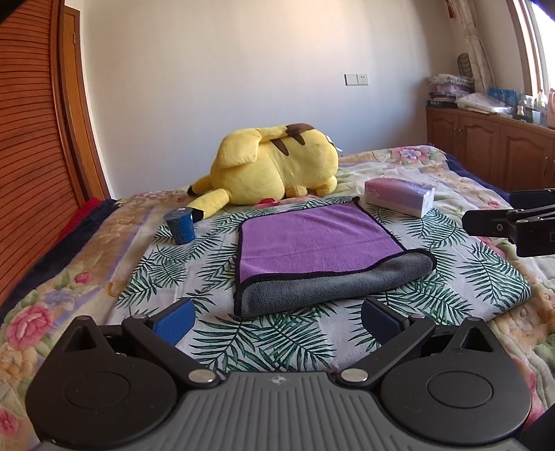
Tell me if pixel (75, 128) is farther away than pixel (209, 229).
Yes.
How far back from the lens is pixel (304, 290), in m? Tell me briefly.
The depth at pixel (304, 290) is 0.319 m.
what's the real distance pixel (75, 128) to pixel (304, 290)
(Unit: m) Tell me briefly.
Going straight from pixel (75, 128) to pixel (304, 290) covers 1.796 m.
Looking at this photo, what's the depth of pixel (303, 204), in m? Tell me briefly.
In camera coordinates, pixel (303, 204) has a depth of 0.630 m.
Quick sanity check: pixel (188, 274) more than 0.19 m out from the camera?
Yes.
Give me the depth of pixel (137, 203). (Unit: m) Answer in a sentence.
From where the picture was taken, pixel (137, 203) is about 0.814 m away.
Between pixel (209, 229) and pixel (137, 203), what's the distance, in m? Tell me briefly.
The Euclidean distance from pixel (209, 229) to pixel (137, 203) measures 0.441 m.
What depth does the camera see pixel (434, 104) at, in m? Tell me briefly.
The camera sees pixel (434, 104) at a depth of 1.456 m.
